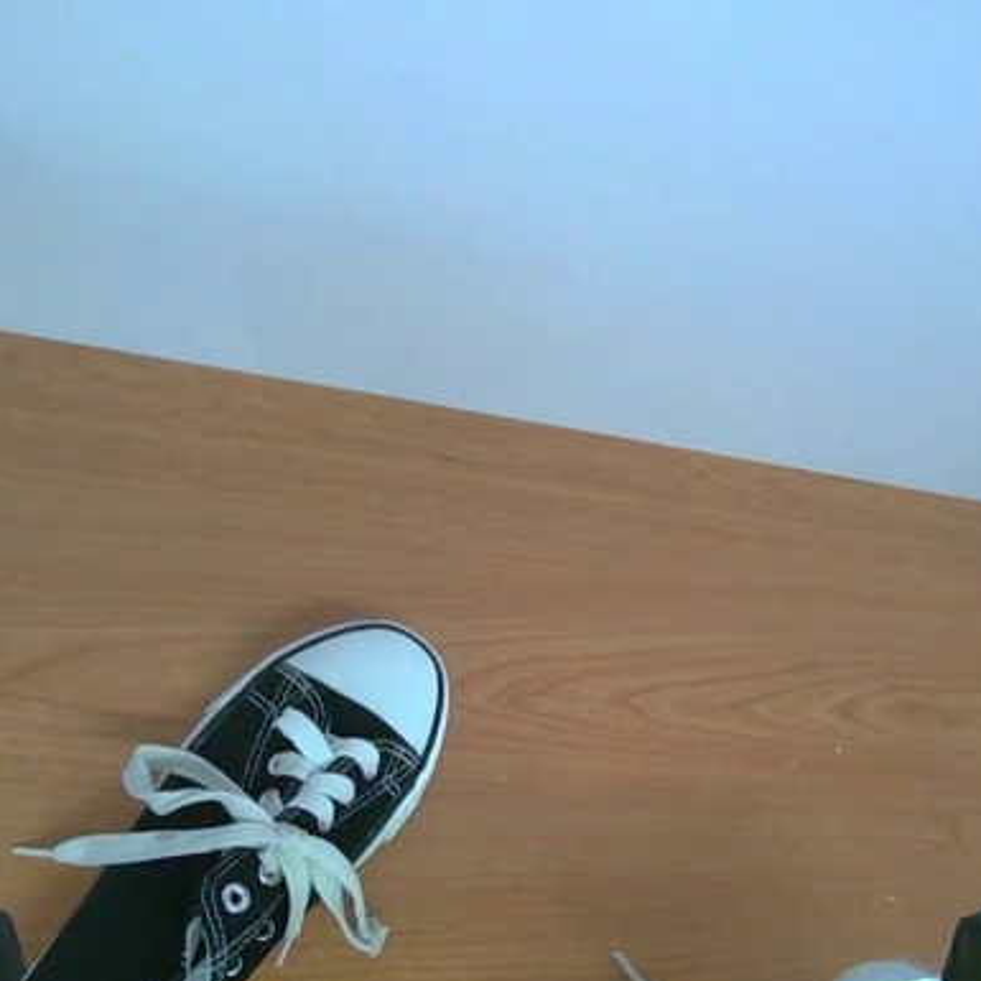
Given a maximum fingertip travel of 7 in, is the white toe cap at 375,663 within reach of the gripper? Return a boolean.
false
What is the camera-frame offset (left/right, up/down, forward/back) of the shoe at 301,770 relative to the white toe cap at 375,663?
left: 0.9 in, down: 1.5 in and back: 1.8 in
